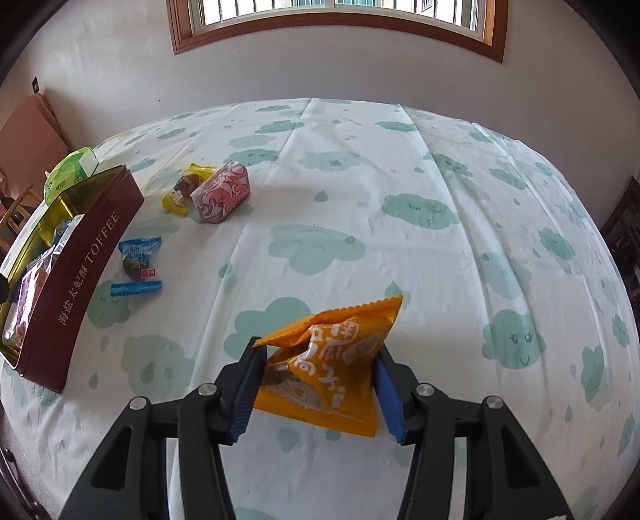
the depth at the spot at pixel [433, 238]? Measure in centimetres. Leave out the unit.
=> 17.5
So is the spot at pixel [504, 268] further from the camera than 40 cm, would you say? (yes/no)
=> no
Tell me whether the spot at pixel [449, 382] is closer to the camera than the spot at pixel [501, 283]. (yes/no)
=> yes
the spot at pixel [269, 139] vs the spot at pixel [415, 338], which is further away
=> spot at pixel [269, 139]
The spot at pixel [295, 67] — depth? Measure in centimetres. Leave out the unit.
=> 78.3
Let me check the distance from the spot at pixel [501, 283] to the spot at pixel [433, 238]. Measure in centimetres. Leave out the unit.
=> 6.6
